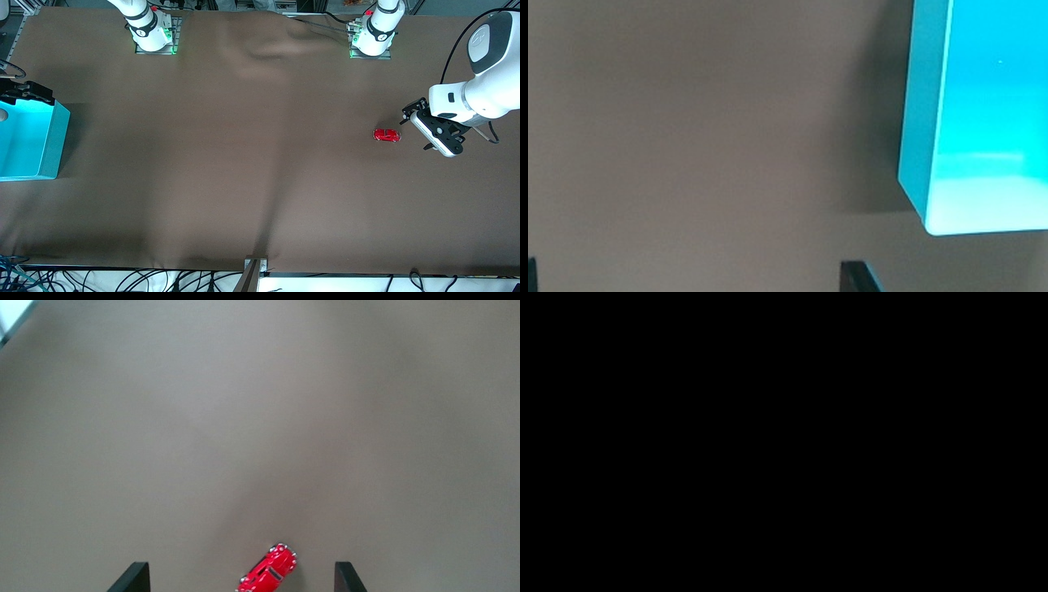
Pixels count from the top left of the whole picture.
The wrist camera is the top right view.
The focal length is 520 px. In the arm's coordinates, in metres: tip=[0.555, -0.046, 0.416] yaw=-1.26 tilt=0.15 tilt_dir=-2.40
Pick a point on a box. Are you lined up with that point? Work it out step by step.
Box: pixel (931, 97)
Where the gripper would land: (689, 46)
Offset right in the image: about 0.242 m
Offset up in the image: about -0.046 m
Image right, in the arm's axes = (cos(yaw), sin(yaw)) = (cos(-1.26), sin(-1.26)) = (0.306, -0.952)
Image up, in the arm's axes = (-sin(yaw), cos(yaw)) = (0.952, 0.306)
Move = offset right * image right + offset up * image up = 0.242 * (0.306, -0.952) + (-0.046) * (0.952, 0.306) = (0.030, -0.244) m
Target = tip + move = (0.555, -0.046) + (0.030, -0.244) = (0.585, -0.290) m
Length of the move = sqrt(0.030^2 + (-0.244)^2) = 0.246 m
Lined up (within 0.02 m)? 0.246 >= 0.02, so no
